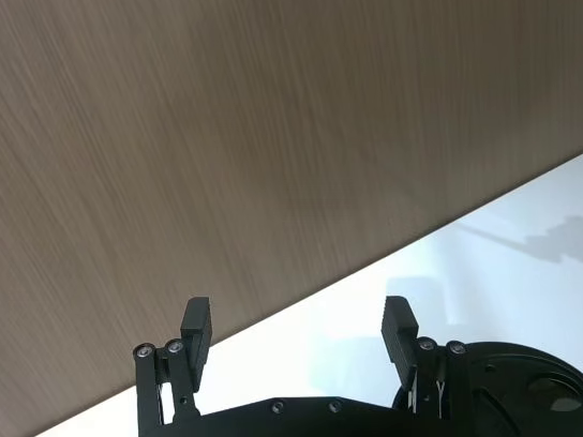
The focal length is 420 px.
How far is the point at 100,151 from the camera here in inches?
12.64

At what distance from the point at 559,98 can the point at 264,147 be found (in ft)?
1.34

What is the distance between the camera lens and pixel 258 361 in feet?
1.24

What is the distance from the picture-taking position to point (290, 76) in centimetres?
37.3

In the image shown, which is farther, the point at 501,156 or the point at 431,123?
the point at 501,156

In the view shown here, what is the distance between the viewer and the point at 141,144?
333 millimetres

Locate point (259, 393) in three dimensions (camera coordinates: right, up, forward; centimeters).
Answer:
(-2.6, -14.4, 34.4)

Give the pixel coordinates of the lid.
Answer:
[539,394]

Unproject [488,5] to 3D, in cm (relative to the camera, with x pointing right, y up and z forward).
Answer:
(20.7, 22.4, 44.8)

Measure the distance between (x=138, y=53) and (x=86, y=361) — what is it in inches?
10.38

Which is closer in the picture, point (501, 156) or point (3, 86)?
point (3, 86)

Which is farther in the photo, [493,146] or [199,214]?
[493,146]

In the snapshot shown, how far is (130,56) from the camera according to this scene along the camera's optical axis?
312 mm

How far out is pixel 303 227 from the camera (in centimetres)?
42.4

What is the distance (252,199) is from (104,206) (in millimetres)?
127

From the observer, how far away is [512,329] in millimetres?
338

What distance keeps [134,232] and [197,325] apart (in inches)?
8.23

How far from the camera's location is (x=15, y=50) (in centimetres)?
28.0
